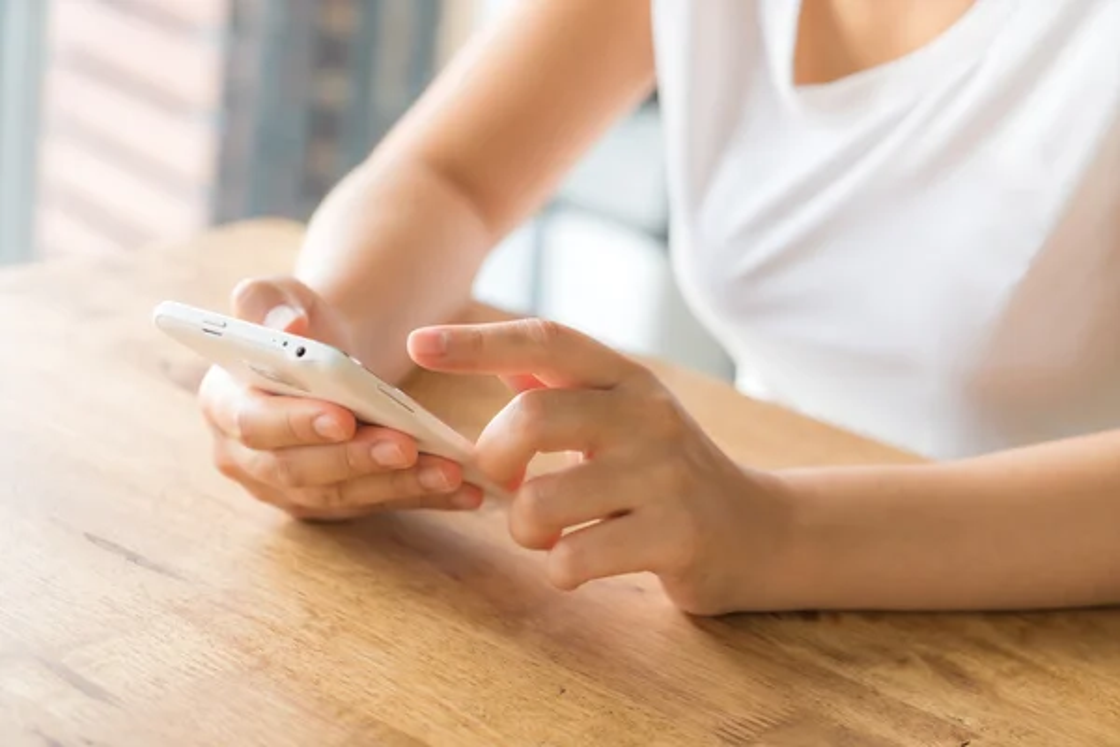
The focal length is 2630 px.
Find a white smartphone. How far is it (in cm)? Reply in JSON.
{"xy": [314, 376], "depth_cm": 90.2}
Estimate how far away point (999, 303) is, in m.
1.117
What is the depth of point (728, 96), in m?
1.200
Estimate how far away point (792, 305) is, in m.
1.209
